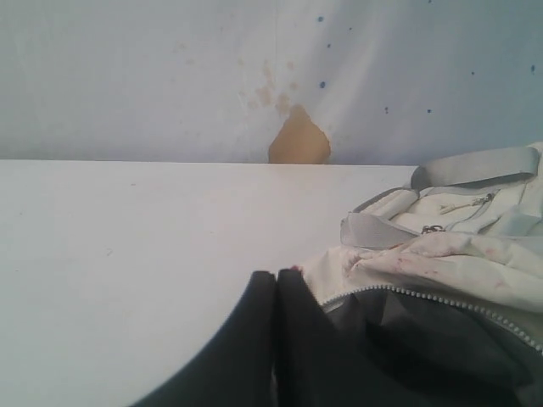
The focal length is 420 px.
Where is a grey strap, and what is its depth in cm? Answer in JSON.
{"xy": [481, 169], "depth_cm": 52.8}
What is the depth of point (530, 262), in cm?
22.2
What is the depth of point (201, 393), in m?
0.062
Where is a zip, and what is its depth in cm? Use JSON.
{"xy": [485, 313], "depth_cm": 23.1}
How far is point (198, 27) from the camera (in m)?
0.710
